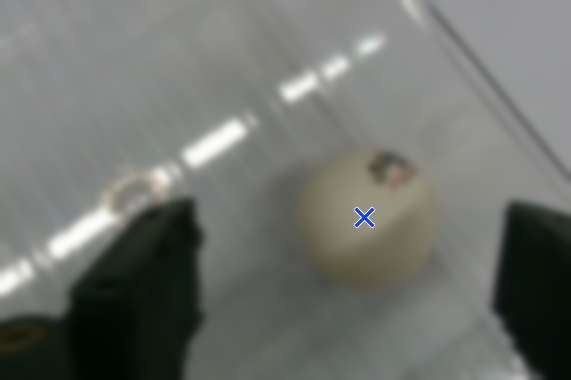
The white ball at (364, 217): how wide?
Around 4.0 centimeters.
